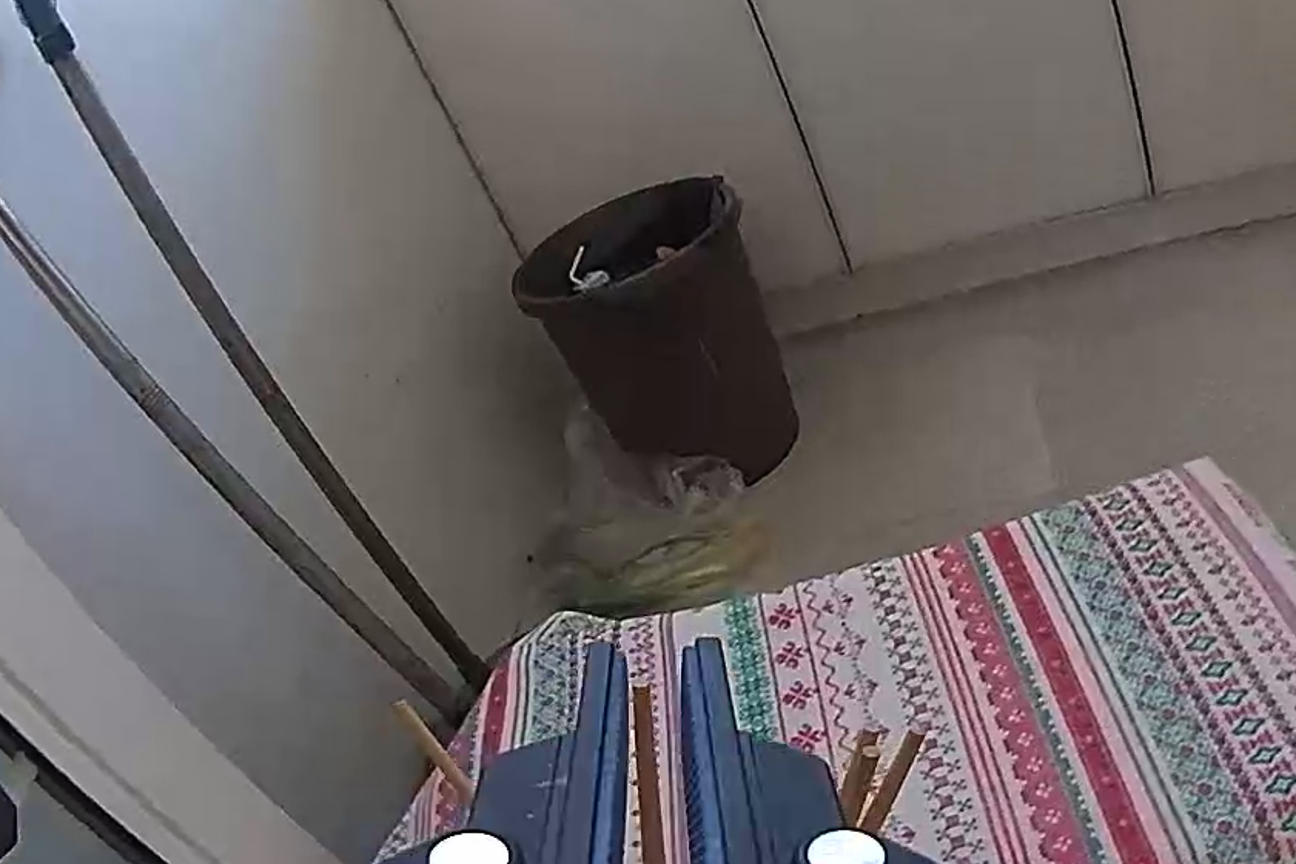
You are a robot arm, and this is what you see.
will need to grip the dark bin, how wide is it
Use centimeters. Number only. Answer: 21
depth from camera for the dark bin
Use centimeters. Number only. Answer: 95
